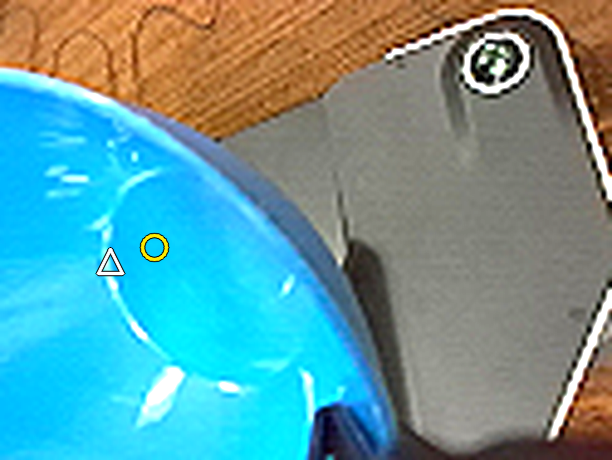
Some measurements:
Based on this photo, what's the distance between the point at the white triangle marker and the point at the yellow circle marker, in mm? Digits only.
23
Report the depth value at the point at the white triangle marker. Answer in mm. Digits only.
175
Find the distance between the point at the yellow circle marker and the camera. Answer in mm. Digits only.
168
